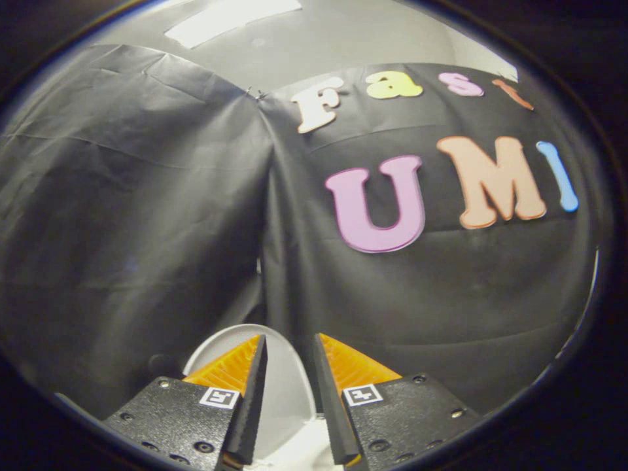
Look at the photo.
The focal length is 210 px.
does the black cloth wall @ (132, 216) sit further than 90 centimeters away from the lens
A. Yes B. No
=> B
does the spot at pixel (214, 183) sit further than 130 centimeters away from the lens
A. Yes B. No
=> B
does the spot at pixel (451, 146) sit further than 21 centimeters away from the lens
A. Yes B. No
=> A
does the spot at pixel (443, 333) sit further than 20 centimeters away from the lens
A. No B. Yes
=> B
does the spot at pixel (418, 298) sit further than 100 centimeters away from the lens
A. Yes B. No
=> B
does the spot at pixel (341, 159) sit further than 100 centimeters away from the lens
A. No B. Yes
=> A
